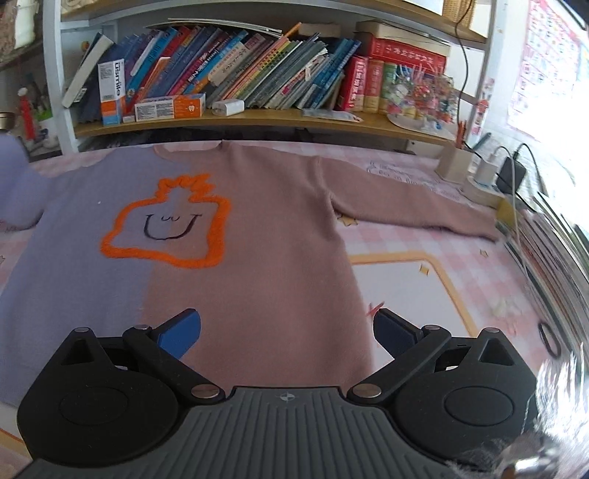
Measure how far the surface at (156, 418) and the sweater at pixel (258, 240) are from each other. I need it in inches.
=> 9.4 inches
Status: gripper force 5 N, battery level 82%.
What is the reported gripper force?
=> The reported gripper force is 5 N.
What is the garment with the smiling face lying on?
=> The garment is lying on a table with a checked covering.
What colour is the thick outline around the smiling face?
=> The thick outline around the smiling face is orange.
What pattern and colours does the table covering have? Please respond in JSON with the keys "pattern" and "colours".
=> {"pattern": "checked", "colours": ["pink", "white"]}
